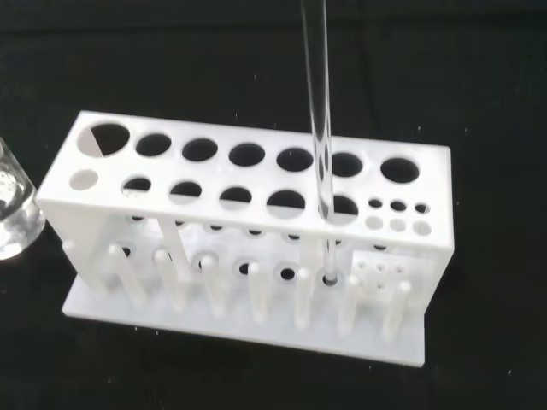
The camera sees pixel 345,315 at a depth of 305 millimeters.
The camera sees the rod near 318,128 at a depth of 215 millimeters.
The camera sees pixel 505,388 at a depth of 307 millimeters.
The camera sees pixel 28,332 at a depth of 336 millimeters.
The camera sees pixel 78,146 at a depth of 311 millimeters.
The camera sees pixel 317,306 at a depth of 334 millimeters.
